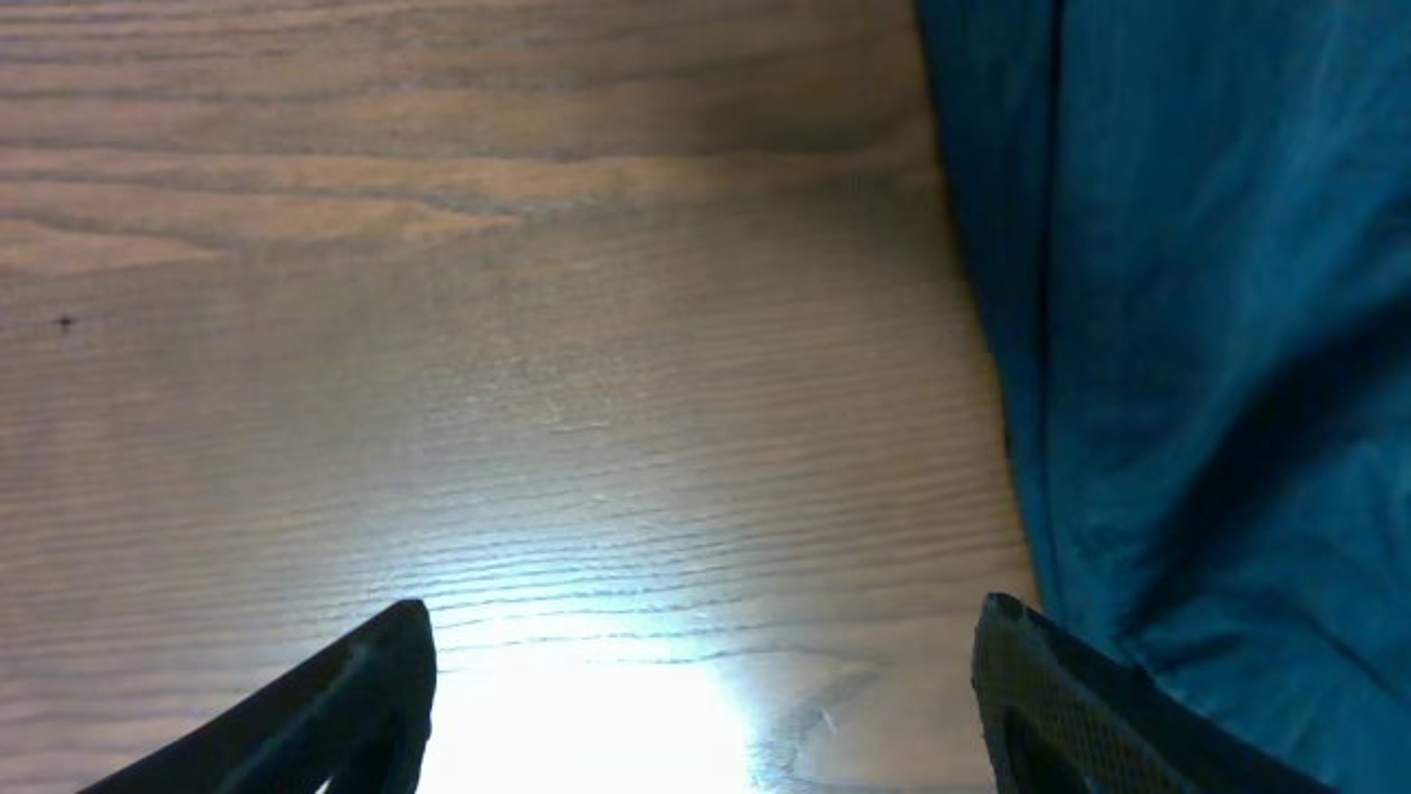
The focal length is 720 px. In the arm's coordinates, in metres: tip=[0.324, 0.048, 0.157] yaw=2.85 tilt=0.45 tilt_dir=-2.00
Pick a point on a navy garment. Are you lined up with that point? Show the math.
Navy garment: pixel (1178, 131)
Spot straight below the gripper: (670, 498)
Error right in the picture ≈ 0.180 m
Error up in the picture ≈ 0.133 m
Picture right, in the arm's axes = (cos(yaw), sin(yaw)) = (cos(2.85), sin(2.85)) = (-0.958, 0.287)
Picture up, in the arm's axes = (-sin(yaw), cos(yaw)) = (-0.287, -0.958)
Move = error right * picture right + error up * picture up = 0.180 * (-0.958, 0.287) + 0.133 * (-0.287, -0.958) = (-0.211, -0.076) m
Goal = tip + move = (0.324, 0.048) + (-0.211, -0.076) = (0.113, -0.028) m
Distance to move = sqrt((-0.211)^2 + (-0.076)^2) = 0.224 m
Lined up (within 0.02 m)? 0.224 >= 0.02, so no
